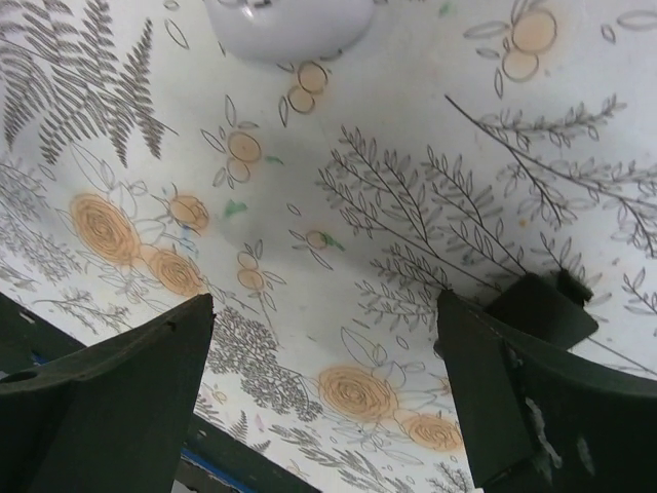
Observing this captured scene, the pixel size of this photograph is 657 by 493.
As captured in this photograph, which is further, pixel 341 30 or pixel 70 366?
pixel 341 30

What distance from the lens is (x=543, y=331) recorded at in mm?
132

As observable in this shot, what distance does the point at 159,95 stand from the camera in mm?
144

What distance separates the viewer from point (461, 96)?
112mm

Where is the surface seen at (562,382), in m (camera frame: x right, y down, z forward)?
(0.041, 0.023, 0.071)

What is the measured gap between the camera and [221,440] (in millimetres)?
277

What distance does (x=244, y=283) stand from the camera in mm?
182

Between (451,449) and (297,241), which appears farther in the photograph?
(451,449)

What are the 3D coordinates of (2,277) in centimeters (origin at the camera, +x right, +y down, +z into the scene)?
(-20.8, 1.7, 25.5)

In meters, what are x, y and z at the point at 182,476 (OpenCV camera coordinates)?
(-0.121, 0.185, 0.329)

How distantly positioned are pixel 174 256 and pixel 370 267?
9.5 cm

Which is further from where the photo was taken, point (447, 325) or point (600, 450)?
point (447, 325)

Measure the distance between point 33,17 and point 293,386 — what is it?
191mm

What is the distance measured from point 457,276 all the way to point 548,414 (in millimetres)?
72

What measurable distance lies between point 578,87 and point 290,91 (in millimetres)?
81

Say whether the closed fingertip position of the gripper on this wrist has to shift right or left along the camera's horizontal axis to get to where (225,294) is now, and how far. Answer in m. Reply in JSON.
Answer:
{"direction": "left", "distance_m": 0.047}

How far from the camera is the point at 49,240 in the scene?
216 mm

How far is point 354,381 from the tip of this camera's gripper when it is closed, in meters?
0.063

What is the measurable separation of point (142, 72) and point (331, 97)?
71mm

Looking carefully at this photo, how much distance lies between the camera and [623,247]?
0.389ft

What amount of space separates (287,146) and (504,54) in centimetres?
7.0

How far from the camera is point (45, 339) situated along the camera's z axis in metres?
0.287

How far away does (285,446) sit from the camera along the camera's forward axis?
0.248 meters

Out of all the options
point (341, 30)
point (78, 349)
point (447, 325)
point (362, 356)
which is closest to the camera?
point (341, 30)

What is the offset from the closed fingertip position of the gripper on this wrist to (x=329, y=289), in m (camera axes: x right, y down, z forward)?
(0.001, -0.003, 0.017)

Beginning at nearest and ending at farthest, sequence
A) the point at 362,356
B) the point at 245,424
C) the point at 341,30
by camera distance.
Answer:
the point at 341,30 < the point at 362,356 < the point at 245,424

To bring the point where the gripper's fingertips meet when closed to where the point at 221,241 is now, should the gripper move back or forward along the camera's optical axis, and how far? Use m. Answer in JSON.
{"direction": "forward", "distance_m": 0.024}
